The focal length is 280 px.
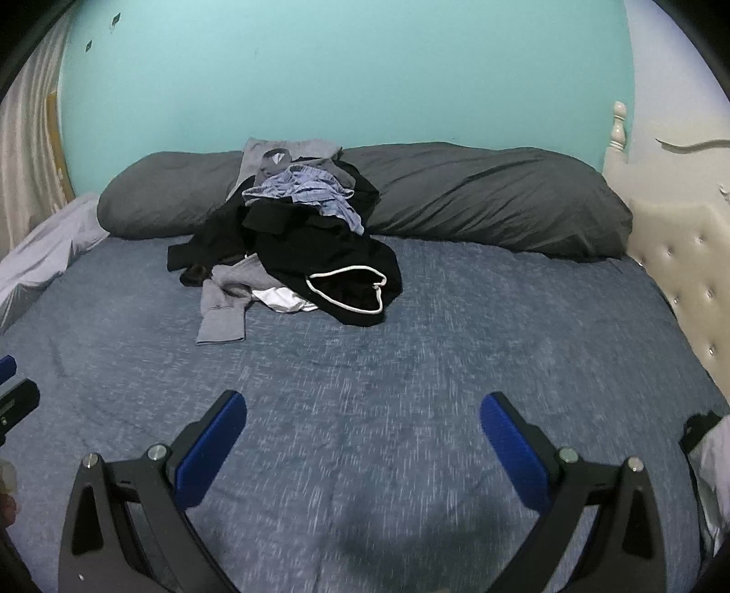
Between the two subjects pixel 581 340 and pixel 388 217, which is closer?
pixel 581 340

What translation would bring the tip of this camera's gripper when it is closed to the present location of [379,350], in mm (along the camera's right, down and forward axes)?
(19, 14, 258)

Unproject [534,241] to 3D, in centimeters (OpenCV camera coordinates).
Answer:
(40.5, -17.4, 57.2)

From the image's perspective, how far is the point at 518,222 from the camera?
554 mm

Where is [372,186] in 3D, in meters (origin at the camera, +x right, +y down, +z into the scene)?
(0.015, -0.286, 0.587)

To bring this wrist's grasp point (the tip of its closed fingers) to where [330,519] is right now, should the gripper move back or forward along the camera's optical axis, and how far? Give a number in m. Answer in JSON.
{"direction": "forward", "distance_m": 0.084}

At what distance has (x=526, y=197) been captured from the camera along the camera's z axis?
21.05 inches

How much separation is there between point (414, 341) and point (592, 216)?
0.581 m

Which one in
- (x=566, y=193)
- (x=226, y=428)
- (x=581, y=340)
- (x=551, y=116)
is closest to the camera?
(x=226, y=428)

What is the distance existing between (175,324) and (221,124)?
74.8cm

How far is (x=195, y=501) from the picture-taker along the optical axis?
0.210ft

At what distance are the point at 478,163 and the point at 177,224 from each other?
2.633 feet

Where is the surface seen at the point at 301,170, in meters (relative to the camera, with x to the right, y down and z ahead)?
(-0.130, -0.293, 0.512)

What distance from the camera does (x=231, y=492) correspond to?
223mm

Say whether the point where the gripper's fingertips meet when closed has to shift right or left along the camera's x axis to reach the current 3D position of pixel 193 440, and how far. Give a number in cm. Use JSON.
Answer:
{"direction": "left", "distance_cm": 5.8}

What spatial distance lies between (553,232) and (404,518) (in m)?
0.656

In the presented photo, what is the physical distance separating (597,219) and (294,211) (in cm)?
70.9

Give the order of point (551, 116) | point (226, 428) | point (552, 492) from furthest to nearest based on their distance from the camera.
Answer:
point (551, 116) → point (226, 428) → point (552, 492)

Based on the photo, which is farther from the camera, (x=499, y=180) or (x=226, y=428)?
(x=499, y=180)

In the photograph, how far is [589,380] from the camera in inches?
12.48

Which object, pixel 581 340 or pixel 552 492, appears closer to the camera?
pixel 552 492

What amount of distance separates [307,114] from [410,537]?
0.987 meters

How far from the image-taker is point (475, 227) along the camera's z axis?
0.583 meters

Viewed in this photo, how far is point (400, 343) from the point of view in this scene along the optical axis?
1.301ft

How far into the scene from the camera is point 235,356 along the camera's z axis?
0.365 m

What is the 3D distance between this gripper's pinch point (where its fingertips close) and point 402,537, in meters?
0.186

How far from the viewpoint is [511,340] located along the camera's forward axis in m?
0.392
